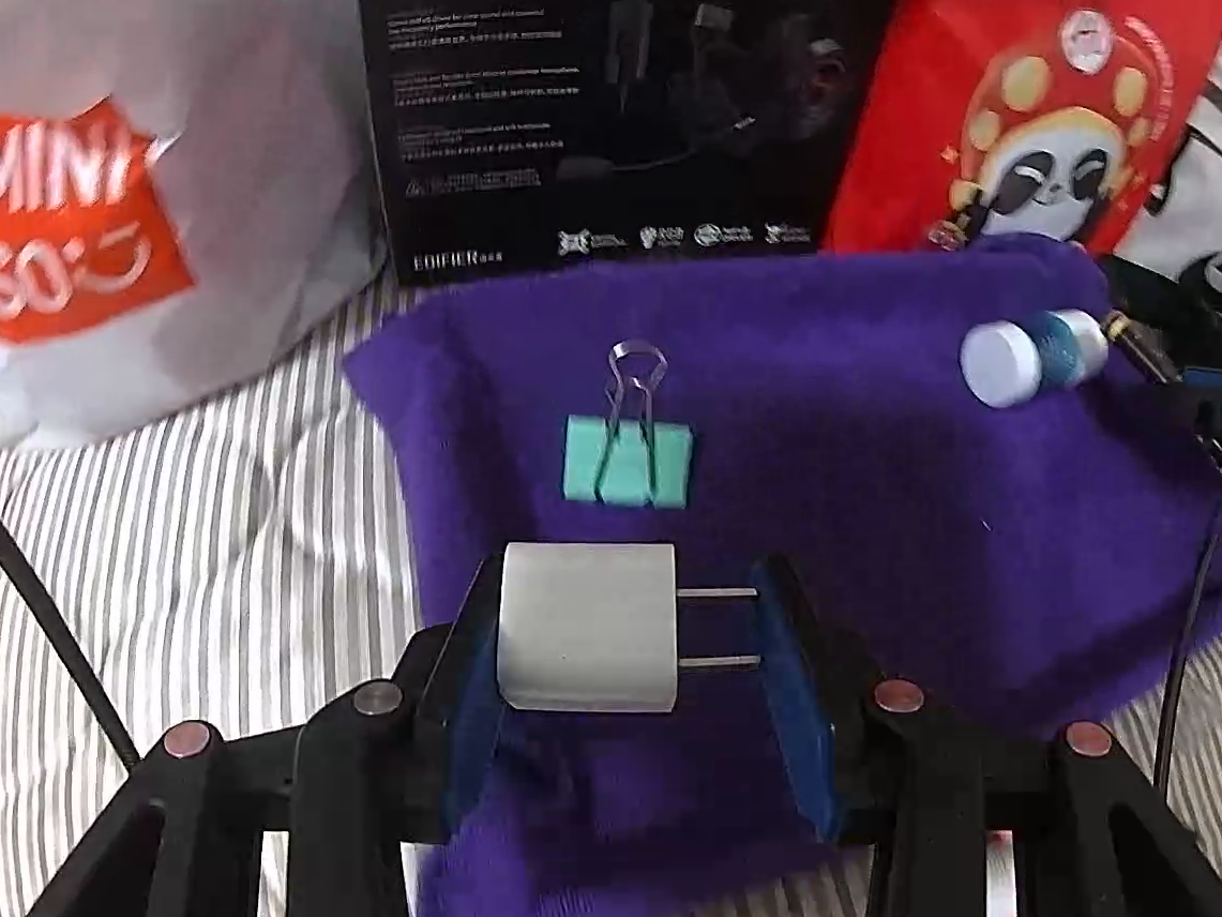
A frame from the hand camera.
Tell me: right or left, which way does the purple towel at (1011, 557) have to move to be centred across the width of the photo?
left
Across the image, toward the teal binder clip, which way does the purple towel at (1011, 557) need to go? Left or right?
left
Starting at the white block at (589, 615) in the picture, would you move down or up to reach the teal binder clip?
up
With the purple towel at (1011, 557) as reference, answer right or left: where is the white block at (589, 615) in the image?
left
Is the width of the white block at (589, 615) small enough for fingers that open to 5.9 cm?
yes
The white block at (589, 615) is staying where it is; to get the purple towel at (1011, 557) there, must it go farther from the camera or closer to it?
closer
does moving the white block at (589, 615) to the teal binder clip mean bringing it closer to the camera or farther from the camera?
farther
